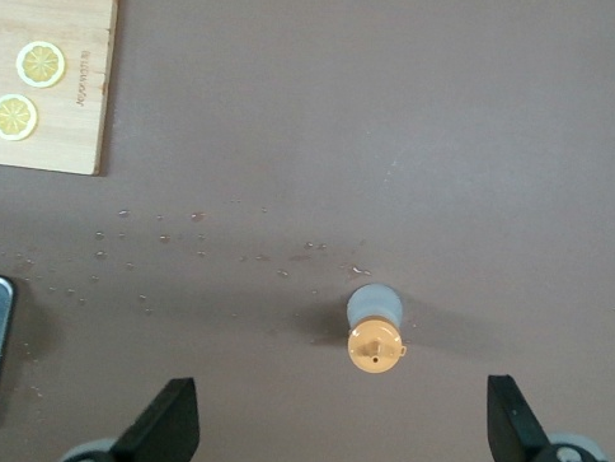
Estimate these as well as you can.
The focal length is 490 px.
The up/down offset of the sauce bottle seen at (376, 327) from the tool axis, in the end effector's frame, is 9.8cm down.
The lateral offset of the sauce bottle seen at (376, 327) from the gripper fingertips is 1.4cm to the right.
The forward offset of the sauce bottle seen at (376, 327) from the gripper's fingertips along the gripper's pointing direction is 30.7cm.
